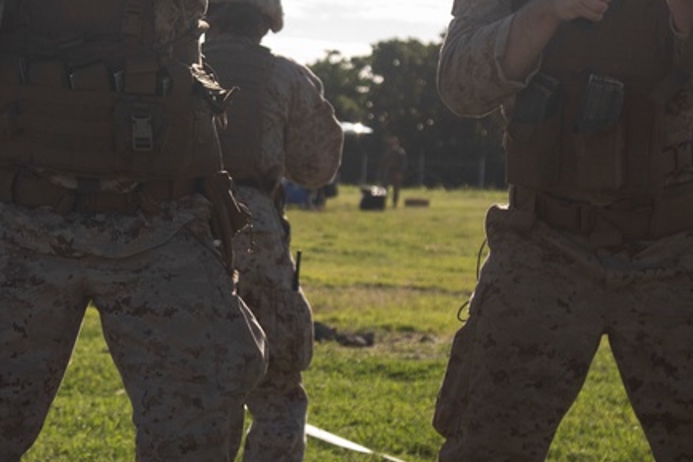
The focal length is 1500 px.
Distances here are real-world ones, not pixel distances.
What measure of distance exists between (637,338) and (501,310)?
1.22ft

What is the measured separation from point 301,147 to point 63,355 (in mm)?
2101

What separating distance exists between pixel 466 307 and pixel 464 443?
0.50 m

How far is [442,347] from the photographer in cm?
1199

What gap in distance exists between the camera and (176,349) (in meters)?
3.93

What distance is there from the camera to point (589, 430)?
337 inches

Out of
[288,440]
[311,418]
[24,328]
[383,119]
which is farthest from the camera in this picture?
[383,119]

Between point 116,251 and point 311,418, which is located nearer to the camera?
point 116,251

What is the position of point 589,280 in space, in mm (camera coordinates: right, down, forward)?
(656, 134, 4013)

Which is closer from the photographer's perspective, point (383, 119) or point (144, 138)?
point (144, 138)

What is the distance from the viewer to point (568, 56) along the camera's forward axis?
3.99 m

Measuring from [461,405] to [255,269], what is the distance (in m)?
1.83

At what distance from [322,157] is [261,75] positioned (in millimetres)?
432

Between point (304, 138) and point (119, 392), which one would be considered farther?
point (119, 392)

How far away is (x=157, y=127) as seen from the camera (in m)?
3.99

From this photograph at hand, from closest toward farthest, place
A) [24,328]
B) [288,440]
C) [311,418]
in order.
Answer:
[24,328] → [288,440] → [311,418]

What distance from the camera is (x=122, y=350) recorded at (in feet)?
13.1

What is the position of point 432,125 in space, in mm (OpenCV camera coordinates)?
(3990, -4868, 68975)

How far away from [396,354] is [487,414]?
767 cm

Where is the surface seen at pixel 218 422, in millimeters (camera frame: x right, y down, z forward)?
(-333, 502, 3943)

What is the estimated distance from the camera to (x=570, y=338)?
4000 mm

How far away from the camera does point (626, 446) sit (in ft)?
26.6

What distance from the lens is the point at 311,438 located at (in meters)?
8.25
